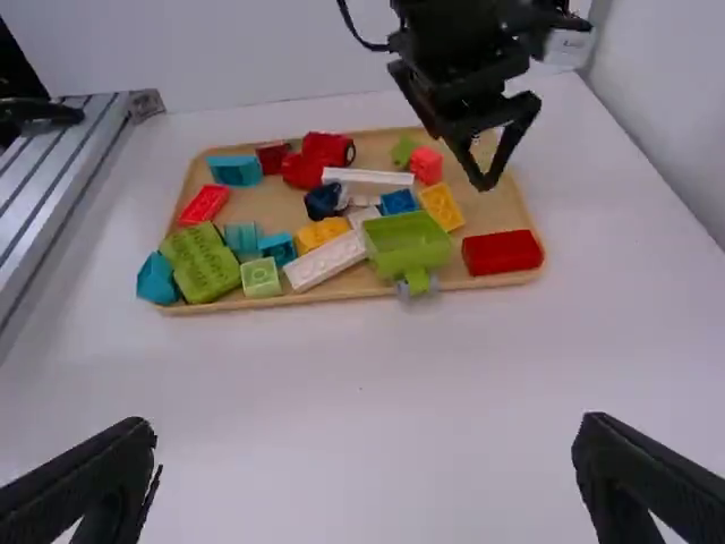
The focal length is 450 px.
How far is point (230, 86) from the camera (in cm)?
65.7
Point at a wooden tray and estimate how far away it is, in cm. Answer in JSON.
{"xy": [273, 204], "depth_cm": 50.6}
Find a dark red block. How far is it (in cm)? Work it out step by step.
Location: (502, 252)
Opposite edges: (462, 258), (540, 247)
Size in pixels = √((540 - 462)² + (258 - 247)²) = 79 px
True size ≈ 6.9 cm
Depth = focal length · true size / size in pixels = 450 · 6.9 / 79 = 39.3 cm
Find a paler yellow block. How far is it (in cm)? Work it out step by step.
Location: (310, 237)
Opposite edges: (296, 244), (345, 218)
Size in pixels = √((345 - 296)² + (244 - 218)²) = 55 px
True size ≈ 5.6 cm
Depth = focal length · true size / size in pixels = 450 · 5.6 / 55 = 45.8 cm
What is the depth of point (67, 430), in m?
0.348
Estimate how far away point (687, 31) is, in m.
0.469
